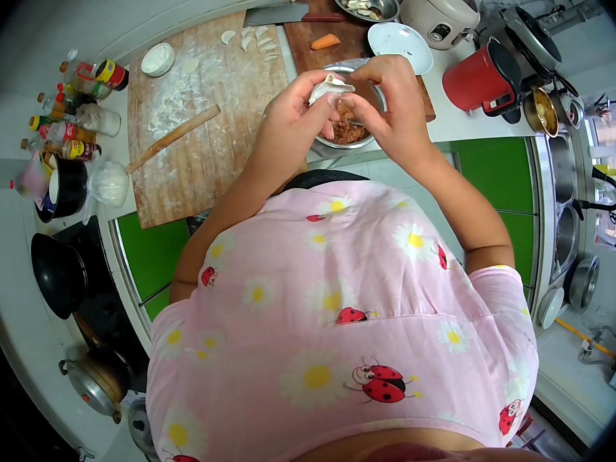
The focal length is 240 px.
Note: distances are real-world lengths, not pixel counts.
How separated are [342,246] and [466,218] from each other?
0.568ft

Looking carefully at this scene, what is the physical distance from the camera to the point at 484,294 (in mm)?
212

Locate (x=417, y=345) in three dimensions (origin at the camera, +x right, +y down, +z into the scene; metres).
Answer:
(0.085, 0.090, 0.155)

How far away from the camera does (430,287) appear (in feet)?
0.662

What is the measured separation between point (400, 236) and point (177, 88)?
2.085 ft

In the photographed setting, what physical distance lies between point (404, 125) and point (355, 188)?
6.05 inches

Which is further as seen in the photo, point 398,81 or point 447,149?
point 447,149

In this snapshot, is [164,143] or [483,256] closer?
[483,256]

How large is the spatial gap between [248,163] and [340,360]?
0.201 metres

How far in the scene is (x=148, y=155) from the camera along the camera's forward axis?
48.4 cm

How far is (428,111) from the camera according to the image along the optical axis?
0.515 metres

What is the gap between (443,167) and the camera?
24.9 centimetres

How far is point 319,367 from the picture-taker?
151mm

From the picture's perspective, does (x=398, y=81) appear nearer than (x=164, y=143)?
Yes

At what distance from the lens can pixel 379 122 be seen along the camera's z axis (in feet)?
0.674

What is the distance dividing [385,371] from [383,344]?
0.92 inches

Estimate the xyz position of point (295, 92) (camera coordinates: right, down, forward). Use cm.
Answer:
(-1.2, -13.0, 19.5)

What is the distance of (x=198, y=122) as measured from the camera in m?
0.483

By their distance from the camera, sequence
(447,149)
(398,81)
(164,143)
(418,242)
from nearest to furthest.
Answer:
(398,81), (418,242), (164,143), (447,149)

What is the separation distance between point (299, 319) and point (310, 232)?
11.2 cm

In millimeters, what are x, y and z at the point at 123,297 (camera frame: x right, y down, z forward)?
(-599, 223, 574)

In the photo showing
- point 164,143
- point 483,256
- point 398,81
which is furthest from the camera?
point 164,143

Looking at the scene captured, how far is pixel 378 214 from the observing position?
280mm
